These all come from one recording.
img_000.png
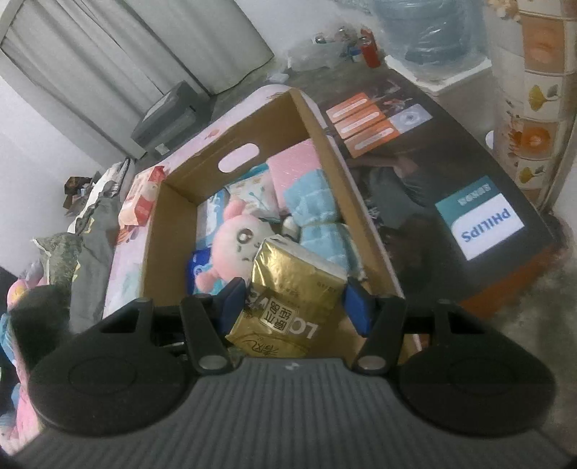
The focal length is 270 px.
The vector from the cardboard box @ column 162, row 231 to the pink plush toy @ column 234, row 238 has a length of 17.7 centimetres.
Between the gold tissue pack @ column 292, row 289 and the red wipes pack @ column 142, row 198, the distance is 69.7 centimetres.
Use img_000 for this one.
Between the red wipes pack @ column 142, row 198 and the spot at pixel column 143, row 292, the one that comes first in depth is the spot at pixel column 143, row 292.
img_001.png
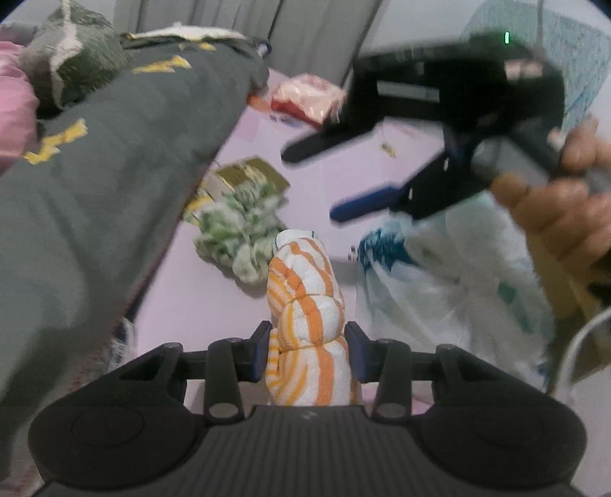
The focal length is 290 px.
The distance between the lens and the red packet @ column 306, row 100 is 45.4 centimetres.
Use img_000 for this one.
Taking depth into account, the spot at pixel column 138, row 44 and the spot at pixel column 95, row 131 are 118.9 centimetres apart.
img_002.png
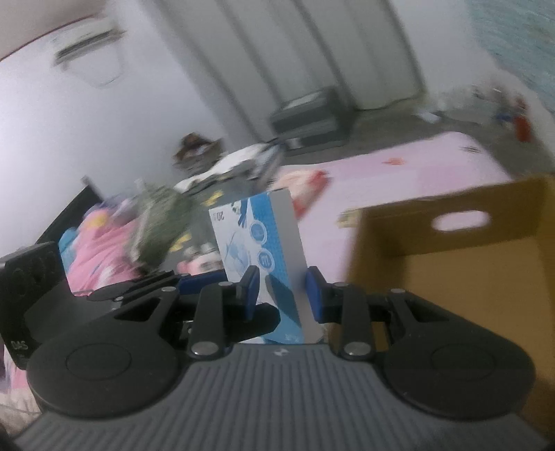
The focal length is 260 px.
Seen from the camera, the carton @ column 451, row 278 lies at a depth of 29.9 centimetres.
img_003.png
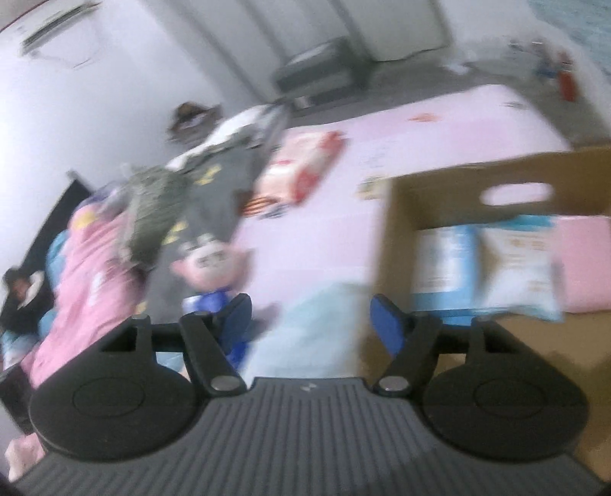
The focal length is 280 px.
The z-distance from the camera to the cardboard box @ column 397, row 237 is 29.1 centimetres.
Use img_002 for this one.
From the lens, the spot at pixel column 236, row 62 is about 233.8 centimetres away.
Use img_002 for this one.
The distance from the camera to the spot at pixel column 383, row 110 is 201.1 centimetres.
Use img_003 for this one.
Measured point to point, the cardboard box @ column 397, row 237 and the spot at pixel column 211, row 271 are 32.2 centimetres apart.
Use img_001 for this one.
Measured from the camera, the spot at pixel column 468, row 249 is 22.5 centimetres away.
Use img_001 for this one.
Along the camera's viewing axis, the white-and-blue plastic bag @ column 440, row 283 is 22.0 centimetres out.
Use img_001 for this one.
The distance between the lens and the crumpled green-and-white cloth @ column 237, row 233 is 21.0 centimetres.
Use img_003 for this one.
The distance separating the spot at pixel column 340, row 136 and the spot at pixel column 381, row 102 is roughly 121.9 centimetres.
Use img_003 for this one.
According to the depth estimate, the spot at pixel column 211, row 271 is 46.8 centimetres from the camera.
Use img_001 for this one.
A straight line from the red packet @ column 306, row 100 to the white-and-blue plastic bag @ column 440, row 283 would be 40.1 centimetres long.
